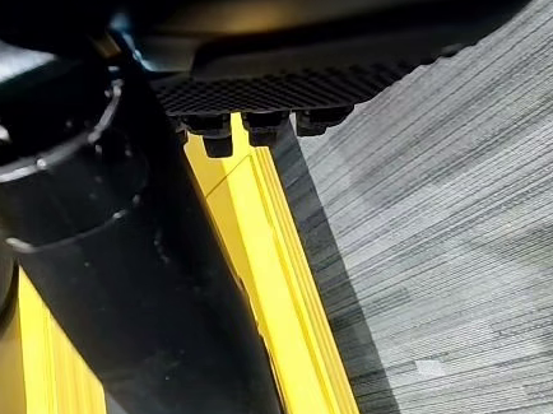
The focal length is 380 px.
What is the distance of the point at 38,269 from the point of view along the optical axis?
5.5 centimetres

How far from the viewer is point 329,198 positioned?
3.169 ft

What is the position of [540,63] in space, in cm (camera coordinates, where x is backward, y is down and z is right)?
(-71.2, -23.0, 42.4)

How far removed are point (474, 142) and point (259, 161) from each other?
39.6 centimetres

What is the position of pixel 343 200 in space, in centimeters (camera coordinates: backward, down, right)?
(-93.5, -1.5, 15.5)

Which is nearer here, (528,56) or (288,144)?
(528,56)

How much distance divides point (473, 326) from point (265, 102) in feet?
2.494

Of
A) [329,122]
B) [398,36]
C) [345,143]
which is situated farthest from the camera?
[345,143]

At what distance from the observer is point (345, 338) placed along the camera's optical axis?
2.860 ft

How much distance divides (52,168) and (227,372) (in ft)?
0.162

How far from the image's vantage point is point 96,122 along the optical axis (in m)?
0.050

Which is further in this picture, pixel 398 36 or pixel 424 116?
pixel 424 116

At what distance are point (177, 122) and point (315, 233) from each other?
862 millimetres

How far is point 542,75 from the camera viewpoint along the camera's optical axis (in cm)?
70.8

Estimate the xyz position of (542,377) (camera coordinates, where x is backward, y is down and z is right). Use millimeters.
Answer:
(-633, 268, 412)

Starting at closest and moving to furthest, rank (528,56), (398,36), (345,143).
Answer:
1. (398,36)
2. (528,56)
3. (345,143)

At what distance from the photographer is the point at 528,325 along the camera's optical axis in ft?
2.166

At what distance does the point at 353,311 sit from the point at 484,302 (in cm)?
25.7

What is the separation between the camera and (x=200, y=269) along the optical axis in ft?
0.208

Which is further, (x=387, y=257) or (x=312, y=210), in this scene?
(x=312, y=210)

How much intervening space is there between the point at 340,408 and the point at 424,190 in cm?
44.6

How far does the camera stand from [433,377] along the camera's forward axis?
2.425ft

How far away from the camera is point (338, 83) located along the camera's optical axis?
6.9 centimetres
